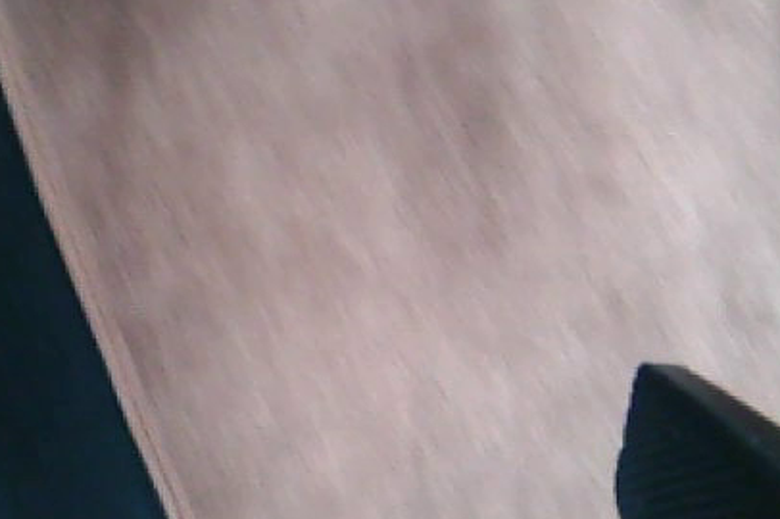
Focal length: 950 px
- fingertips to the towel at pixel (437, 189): 3in
